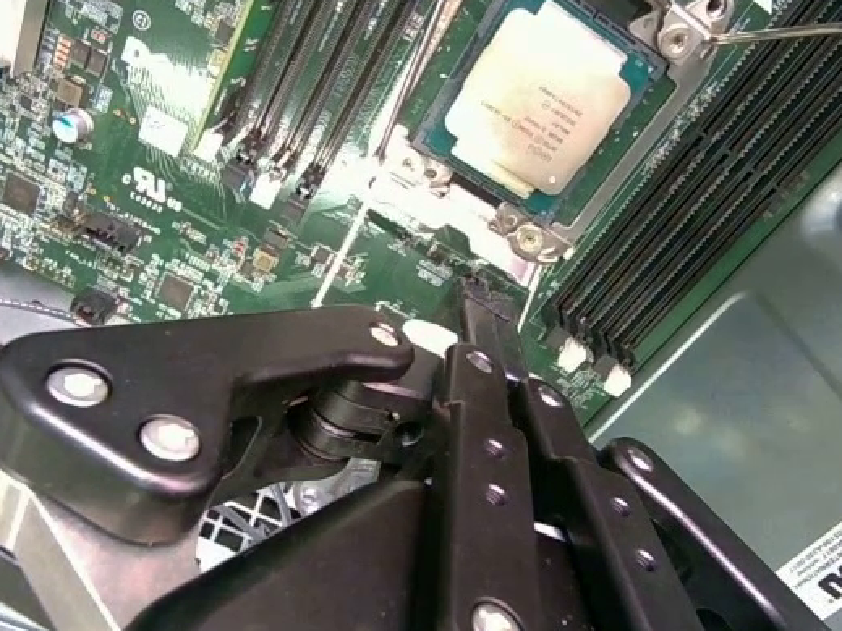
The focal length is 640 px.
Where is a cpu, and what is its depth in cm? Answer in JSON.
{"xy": [541, 114], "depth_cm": 18.5}
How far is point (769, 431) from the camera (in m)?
0.177
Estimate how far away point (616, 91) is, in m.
0.181
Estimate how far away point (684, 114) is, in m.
0.190
